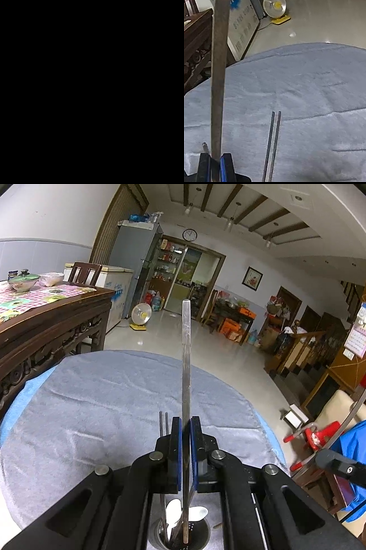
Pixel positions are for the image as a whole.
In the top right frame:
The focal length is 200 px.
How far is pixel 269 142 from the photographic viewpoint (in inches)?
19.41

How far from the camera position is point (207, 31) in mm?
1098

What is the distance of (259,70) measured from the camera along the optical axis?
0.769 m

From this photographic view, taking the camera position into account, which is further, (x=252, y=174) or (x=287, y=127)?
(x=287, y=127)

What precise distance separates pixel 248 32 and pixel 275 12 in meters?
0.586

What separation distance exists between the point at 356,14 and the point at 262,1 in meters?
1.560

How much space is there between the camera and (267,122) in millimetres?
548

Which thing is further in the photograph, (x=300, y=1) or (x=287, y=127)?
(x=300, y=1)

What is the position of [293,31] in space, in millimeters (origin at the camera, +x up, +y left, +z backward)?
(768, -276, -2580)

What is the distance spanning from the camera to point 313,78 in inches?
25.62

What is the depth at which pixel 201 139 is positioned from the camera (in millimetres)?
562

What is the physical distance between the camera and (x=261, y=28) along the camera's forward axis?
2.972 metres

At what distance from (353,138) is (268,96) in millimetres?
299

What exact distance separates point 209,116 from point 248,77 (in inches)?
8.24

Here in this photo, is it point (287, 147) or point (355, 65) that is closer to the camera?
point (287, 147)

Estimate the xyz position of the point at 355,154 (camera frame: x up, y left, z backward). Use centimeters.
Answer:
(-13.1, -18.7, -40.9)

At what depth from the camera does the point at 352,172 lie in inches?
14.94
